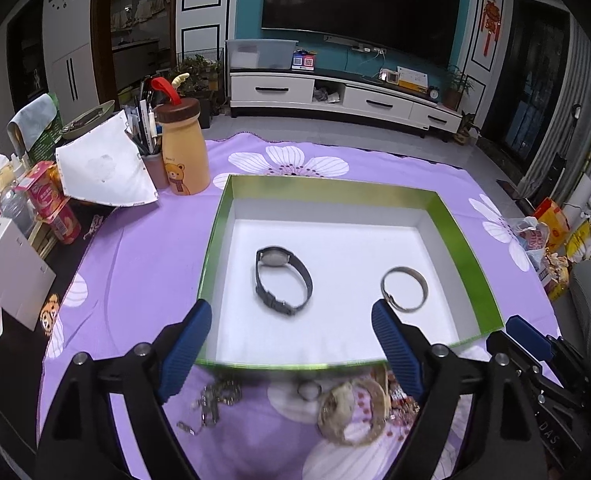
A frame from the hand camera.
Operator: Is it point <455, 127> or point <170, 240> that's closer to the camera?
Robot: point <170, 240>
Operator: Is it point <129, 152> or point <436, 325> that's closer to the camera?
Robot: point <436, 325>
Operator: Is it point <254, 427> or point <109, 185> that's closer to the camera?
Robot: point <254, 427>
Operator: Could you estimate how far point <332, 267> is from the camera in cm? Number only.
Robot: 27.7
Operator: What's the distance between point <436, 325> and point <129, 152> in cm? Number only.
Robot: 48.9
